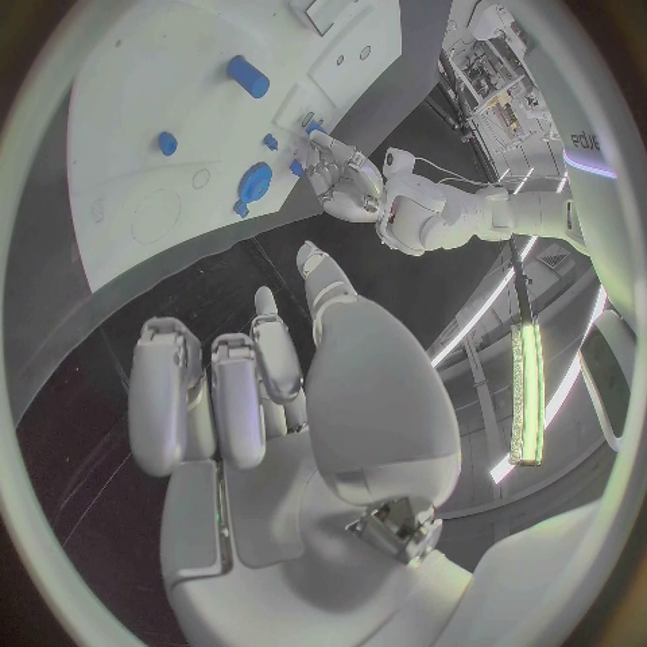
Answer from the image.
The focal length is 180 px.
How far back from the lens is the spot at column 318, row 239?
1001 mm
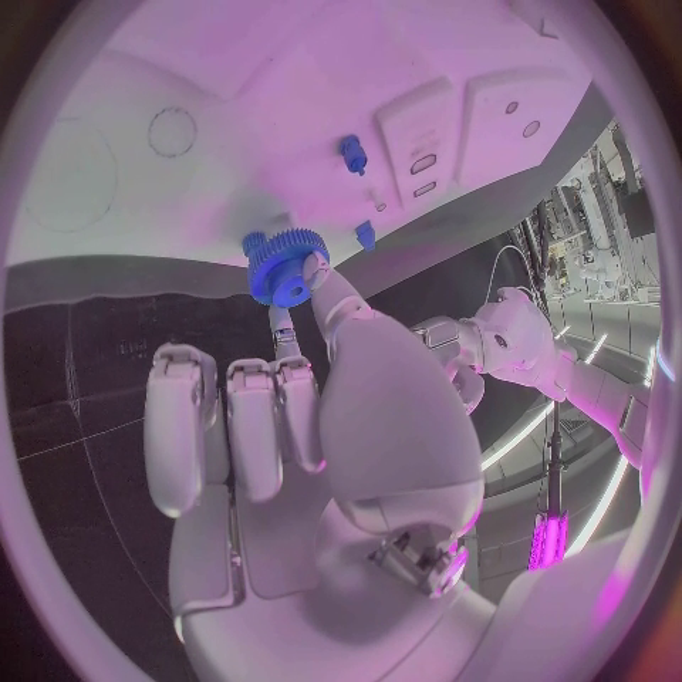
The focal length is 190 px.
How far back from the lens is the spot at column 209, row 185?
87 mm
